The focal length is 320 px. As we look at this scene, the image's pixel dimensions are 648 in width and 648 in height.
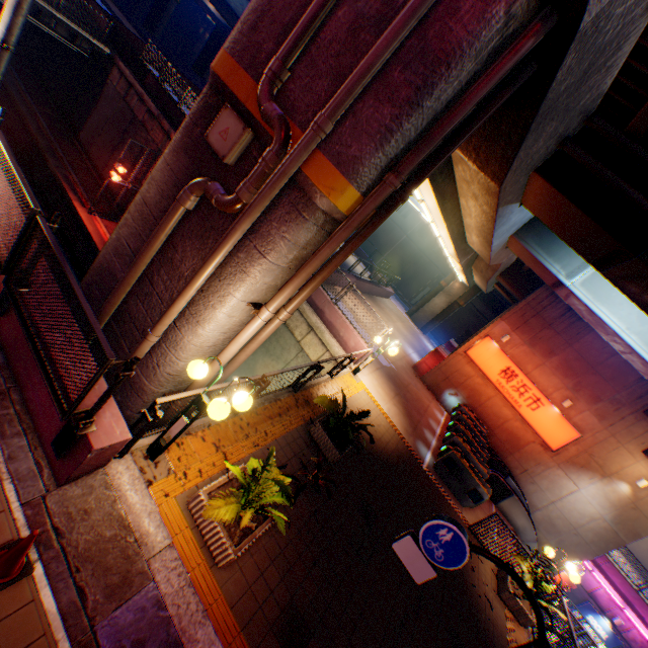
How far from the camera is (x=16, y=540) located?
11.8ft

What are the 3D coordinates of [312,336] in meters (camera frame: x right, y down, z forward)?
(-0.52, 0.56, 14.46)

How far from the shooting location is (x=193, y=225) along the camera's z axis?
515 cm

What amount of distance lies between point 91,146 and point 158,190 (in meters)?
22.8

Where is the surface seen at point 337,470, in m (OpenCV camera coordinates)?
(0.35, 3.72, 8.24)

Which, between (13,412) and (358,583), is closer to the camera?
(13,412)

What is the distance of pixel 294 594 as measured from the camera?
5258 millimetres

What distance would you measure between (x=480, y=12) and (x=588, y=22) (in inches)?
45.7

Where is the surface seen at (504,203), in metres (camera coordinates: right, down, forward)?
(4.09, -2.74, 7.33)

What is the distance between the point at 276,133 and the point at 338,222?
143cm

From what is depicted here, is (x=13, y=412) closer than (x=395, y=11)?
No

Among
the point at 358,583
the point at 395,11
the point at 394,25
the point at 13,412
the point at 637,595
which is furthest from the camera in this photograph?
the point at 637,595

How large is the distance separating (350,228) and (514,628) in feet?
39.6

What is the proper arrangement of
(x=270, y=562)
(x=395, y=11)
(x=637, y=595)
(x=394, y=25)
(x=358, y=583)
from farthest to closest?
(x=637, y=595)
(x=358, y=583)
(x=270, y=562)
(x=395, y=11)
(x=394, y=25)

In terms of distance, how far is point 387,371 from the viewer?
54.6ft

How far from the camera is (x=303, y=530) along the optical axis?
6.24 meters

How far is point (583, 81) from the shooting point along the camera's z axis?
455 cm

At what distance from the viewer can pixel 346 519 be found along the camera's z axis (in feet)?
23.9

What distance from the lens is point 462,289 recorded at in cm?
3156

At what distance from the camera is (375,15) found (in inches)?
149

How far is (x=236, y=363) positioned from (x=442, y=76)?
5197 millimetres

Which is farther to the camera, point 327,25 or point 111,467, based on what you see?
point 111,467

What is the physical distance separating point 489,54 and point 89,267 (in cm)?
1932
